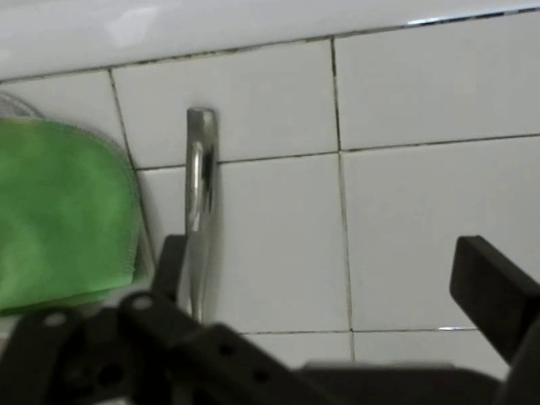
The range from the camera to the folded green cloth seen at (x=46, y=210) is 26 centimetres.
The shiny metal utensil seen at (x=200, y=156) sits 25 centimetres from the camera.
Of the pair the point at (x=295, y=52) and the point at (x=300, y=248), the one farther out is the point at (x=300, y=248).
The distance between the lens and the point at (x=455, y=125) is 25 centimetres.
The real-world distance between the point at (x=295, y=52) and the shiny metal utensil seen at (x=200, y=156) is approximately 7 centimetres.
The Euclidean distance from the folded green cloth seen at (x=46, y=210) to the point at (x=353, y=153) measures 16 centimetres.
